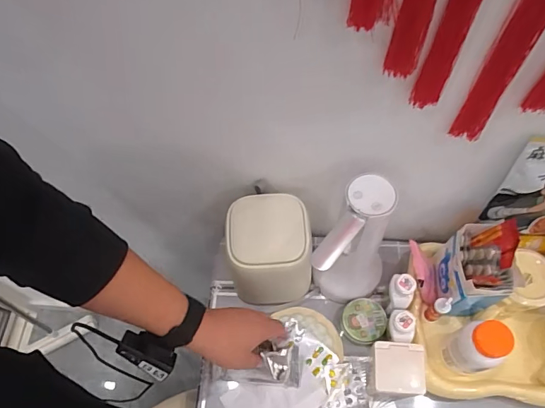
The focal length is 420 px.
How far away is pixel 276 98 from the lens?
0.500 meters

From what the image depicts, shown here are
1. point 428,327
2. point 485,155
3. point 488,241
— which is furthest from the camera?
point 428,327

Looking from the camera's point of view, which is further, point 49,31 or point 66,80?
point 66,80

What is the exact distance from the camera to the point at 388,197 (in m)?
0.497

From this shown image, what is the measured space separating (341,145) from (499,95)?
17.6 centimetres

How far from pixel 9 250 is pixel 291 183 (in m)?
0.363

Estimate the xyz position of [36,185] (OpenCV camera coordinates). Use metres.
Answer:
(-0.214, -0.016, 0.382)

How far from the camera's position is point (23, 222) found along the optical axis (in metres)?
0.379

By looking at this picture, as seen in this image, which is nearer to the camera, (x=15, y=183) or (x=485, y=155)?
(x=15, y=183)

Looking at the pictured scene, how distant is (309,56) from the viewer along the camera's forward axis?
0.417m

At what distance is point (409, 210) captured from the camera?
66.1cm

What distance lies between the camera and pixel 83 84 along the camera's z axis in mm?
529

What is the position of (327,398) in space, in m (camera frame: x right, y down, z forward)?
(0.084, 0.294, 0.600)

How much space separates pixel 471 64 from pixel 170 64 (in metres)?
0.320

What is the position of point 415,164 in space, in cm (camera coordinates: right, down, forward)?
(18.5, -5.0, 54.8)

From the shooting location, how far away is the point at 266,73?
18.60 inches

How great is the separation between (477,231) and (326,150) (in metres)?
0.245

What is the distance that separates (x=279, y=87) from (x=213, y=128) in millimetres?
134

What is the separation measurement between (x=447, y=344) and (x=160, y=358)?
40.5cm

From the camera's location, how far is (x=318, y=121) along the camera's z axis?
1.655ft

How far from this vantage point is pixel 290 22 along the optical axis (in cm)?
38.3

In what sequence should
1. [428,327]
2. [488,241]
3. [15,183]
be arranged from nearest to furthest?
[15,183] < [488,241] < [428,327]

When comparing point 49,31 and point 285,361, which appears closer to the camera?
point 49,31
